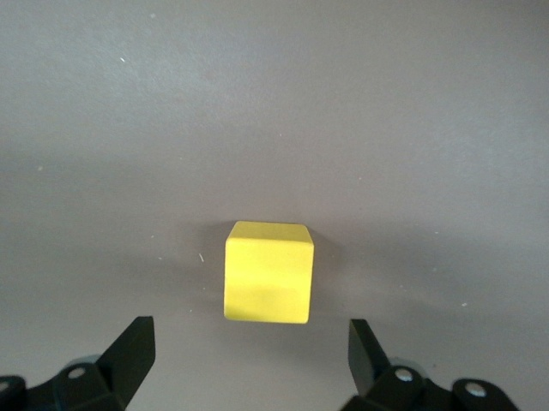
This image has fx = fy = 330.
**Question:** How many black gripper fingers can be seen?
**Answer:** Two

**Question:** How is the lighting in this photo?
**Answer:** The lighting is soft and somewhat dim, with faint shadows on the surface.

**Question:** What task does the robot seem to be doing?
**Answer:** Reaching to pick up a block

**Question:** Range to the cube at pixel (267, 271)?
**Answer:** The depth is 7.3 in.

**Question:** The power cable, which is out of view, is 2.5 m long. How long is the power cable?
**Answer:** 2.5 m

